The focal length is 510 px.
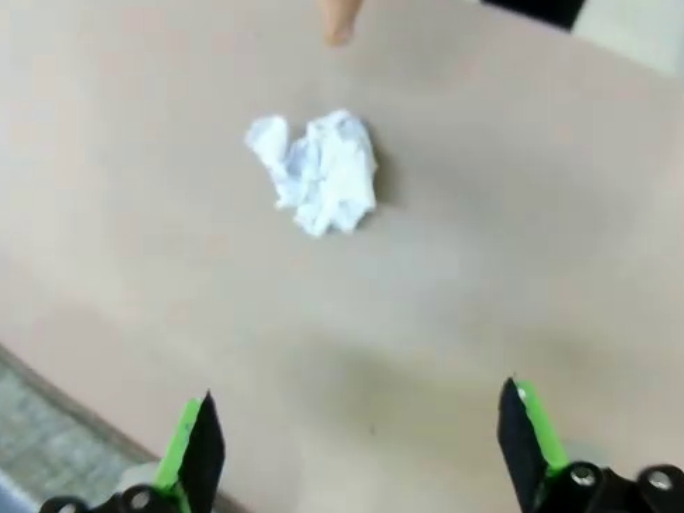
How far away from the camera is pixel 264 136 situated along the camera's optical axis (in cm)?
21.1

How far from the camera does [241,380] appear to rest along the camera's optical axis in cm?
25.0

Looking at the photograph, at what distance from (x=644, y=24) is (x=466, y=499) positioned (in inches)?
45.10

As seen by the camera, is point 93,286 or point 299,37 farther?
point 93,286

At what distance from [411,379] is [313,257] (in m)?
0.072

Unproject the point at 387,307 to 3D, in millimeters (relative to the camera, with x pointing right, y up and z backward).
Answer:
(21, -23, -232)

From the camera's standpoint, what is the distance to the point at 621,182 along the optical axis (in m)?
0.205

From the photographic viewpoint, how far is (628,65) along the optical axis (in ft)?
0.668

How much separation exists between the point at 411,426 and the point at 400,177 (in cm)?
11.5

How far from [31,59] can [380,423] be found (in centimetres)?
32.8

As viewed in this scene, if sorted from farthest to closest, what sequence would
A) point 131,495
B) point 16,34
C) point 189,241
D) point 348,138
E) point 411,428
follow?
point 16,34, point 189,241, point 411,428, point 348,138, point 131,495

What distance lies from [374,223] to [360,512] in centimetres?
14.1

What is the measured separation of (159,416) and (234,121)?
16.5 cm

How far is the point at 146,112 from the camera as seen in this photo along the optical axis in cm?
26.8

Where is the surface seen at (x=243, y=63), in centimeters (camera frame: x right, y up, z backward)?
(-5.1, 10.1, -25.3)

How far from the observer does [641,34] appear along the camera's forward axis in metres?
0.943

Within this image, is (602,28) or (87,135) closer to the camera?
(87,135)

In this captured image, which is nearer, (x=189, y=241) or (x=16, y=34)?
(x=189, y=241)

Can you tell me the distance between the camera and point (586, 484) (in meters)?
0.090

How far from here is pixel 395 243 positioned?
231 millimetres

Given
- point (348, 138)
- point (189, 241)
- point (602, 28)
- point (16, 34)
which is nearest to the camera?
point (348, 138)

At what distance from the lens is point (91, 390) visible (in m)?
0.277

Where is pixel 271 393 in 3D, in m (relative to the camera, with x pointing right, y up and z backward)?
(-0.035, -0.067, -0.246)
